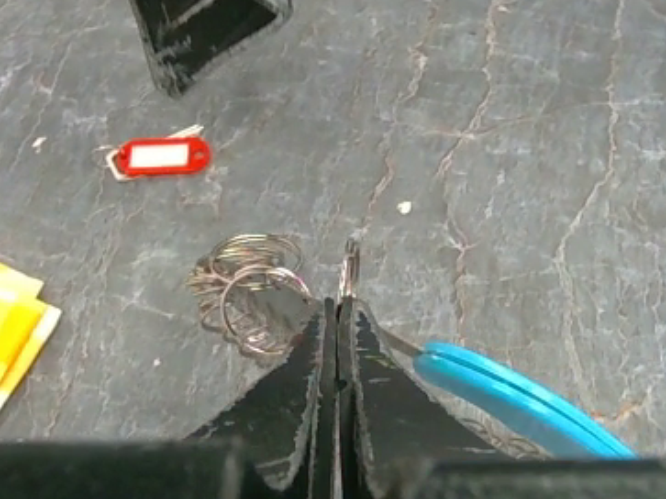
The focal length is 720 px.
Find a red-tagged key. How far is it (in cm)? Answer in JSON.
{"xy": [156, 156], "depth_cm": 37.3}
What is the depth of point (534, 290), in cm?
32.2
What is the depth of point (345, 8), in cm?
43.7
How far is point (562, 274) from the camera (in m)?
0.327
